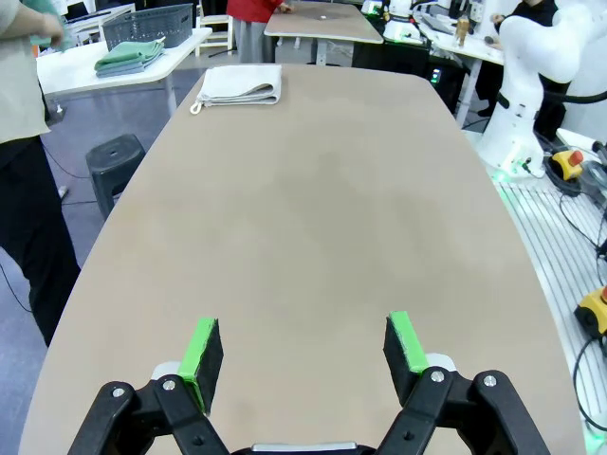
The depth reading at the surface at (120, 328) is 0.32 m.
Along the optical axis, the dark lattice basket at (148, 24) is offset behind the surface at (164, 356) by 0.63 m.
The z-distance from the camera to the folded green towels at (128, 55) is 0.81 m.
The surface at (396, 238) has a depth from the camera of 0.43 m.
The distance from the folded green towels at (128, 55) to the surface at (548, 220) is 1.21 m.
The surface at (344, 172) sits 0.52 m from the camera.
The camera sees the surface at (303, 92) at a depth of 0.72 m.
